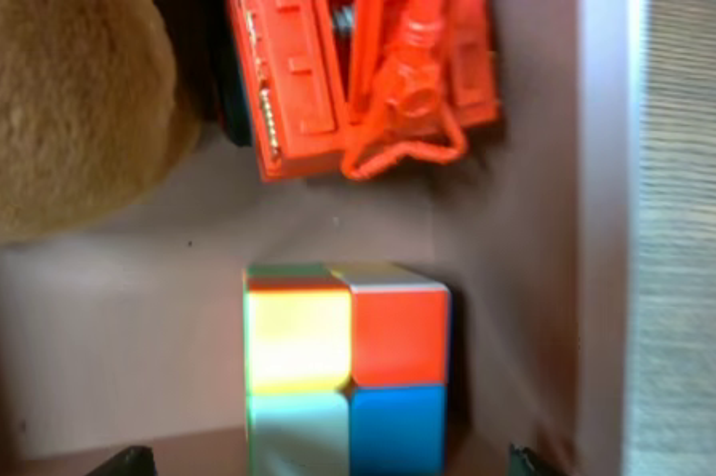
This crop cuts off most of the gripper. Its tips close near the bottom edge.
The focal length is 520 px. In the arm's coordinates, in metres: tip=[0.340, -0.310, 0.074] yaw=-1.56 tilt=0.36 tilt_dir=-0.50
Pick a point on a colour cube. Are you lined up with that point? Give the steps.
Colour cube: pixel (344, 321)
Spot straight below the gripper: (287, 355)
Offset right in the image ≈ 0.010 m
Offset up in the image ≈ 0.020 m
Image right, in the arm's axes = (cos(yaw), sin(yaw)) = (cos(-1.56), sin(-1.56)) = (0.011, -1.000)
Image up, in the arm's axes = (-sin(yaw), cos(yaw)) = (1.000, 0.011)
Move = offset right × image right + offset up × image up = 0.010 × (0.011, -1.000) + 0.020 × (1.000, 0.011) = (0.020, -0.010) m
New position = tip + move = (0.340, -0.310) + (0.020, -0.010) = (0.360, -0.320) m
Length of the move = √(0.020² + (-0.010)²) = 0.022 m
Lined up (within 0.02 m)? 0.022 ≥ 0.02, so no
